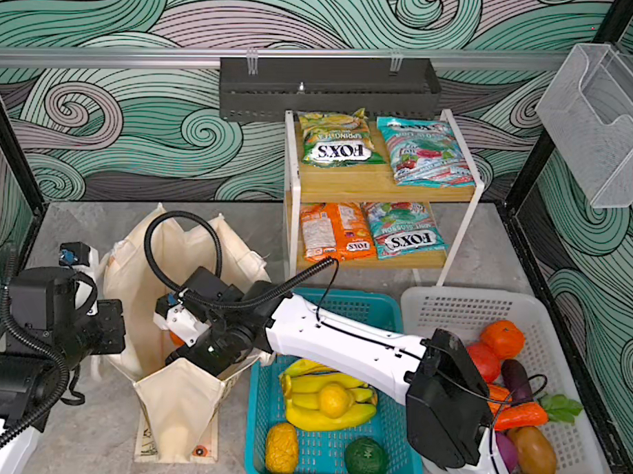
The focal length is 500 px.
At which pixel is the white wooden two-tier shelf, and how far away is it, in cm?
(398, 190), 78.5 cm
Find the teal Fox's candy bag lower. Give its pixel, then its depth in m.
(398, 228), 0.930 m
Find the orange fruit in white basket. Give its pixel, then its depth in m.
(503, 337), 0.929 m
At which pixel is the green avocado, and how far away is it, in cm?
(366, 459), 79.2 cm
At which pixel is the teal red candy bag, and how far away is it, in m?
(427, 154), 0.790 m
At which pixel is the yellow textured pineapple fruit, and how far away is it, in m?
(282, 445), 0.812 m
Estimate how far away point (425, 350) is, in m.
0.53
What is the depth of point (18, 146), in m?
1.13
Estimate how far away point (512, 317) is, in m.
0.96
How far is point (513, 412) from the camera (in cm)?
81.4
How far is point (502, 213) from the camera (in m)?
1.26
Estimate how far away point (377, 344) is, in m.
0.54
